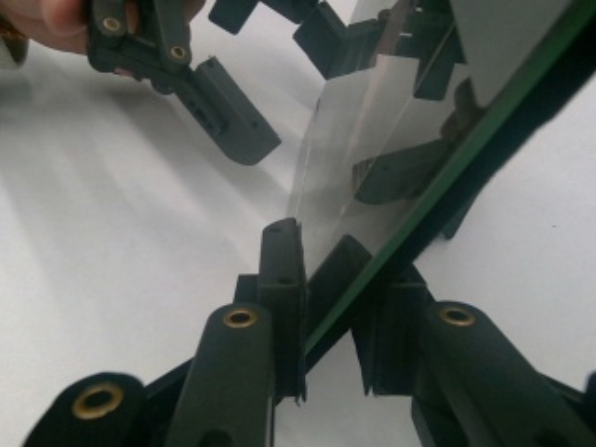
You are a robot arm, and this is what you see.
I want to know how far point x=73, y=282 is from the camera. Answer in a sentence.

Point x=73, y=282 has a depth from the camera of 16.9 centimetres.

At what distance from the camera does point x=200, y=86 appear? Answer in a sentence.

Along the camera's viewing axis, point x=200, y=86 is 16.4 centimetres out.

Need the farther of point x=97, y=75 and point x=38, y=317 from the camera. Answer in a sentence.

Comparing point x=38, y=317 and point x=97, y=75, the more distant object is point x=97, y=75.

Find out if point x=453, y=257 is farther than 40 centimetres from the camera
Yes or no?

No

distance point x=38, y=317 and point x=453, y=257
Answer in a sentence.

The vector from point x=38, y=317 to point x=453, y=257 has a length of 17.8 centimetres.

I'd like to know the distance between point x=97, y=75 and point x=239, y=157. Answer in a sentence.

As the crow flies, point x=97, y=75 to point x=239, y=157 is 16.3 centimetres.

